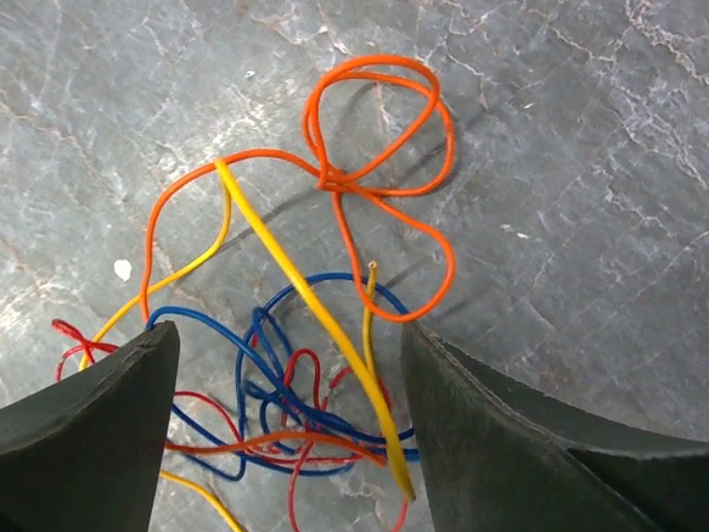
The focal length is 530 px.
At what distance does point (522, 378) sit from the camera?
155mm

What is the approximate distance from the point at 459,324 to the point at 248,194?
0.245 ft

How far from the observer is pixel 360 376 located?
0.523 feet

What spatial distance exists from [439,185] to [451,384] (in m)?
0.064

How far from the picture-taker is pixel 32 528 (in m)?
0.063

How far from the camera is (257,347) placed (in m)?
0.169

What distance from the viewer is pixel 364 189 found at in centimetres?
15.5

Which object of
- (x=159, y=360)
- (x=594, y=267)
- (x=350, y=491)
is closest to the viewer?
(x=159, y=360)

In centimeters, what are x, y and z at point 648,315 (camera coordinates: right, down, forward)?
(7.7, 1.3, 14.7)

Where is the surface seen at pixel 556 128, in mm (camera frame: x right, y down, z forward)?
(52, -36, 145)

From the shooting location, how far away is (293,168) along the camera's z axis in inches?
6.27

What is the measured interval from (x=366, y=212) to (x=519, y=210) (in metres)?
0.042

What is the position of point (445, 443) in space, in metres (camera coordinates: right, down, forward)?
(0.019, 0.037, 0.112)

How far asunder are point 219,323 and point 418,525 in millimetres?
90

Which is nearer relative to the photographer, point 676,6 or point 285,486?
point 676,6

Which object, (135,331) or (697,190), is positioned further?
(135,331)

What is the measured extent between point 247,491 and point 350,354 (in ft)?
0.211

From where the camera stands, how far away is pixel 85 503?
8.1 cm

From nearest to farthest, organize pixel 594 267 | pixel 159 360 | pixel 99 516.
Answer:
pixel 99 516 < pixel 159 360 < pixel 594 267

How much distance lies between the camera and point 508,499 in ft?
0.266

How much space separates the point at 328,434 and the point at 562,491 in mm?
109

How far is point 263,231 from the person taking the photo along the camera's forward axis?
15.9cm
